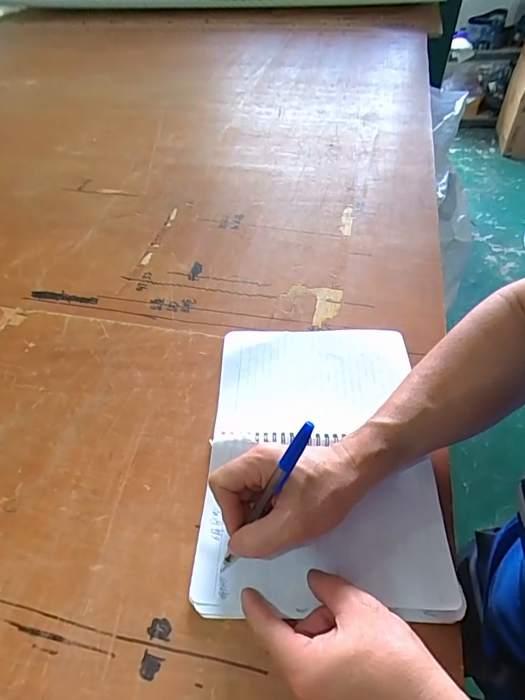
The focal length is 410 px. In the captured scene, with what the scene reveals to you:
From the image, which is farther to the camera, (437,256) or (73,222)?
(73,222)

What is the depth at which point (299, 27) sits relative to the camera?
1235 mm

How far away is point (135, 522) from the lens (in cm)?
36.5

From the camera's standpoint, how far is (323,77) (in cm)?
100.0

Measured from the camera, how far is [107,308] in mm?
537

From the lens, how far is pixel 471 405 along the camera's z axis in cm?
34.2

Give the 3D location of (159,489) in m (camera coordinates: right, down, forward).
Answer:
(-0.096, 0.130, 0.384)

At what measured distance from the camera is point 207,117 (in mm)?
872

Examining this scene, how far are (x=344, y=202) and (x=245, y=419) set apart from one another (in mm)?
434

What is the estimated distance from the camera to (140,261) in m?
0.593

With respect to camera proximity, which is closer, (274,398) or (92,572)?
(92,572)

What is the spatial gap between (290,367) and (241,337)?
0.239 feet

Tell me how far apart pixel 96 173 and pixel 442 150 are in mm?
781

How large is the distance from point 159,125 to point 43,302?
539mm

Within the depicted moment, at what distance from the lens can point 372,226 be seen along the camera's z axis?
0.634 metres

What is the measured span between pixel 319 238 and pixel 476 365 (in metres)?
0.340

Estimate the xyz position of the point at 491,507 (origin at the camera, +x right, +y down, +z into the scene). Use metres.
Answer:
(0.752, 0.517, 1.352)

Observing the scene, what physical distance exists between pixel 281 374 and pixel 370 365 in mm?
98

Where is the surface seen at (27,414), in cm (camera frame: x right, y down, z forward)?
(-25.1, 6.9, 44.1)

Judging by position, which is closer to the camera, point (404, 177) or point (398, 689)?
point (398, 689)

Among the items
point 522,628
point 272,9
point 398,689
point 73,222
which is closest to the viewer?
point 398,689

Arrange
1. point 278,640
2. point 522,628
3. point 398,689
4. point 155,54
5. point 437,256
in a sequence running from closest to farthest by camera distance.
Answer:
point 398,689 → point 278,640 → point 522,628 → point 437,256 → point 155,54

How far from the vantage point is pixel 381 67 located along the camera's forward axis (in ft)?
3.528
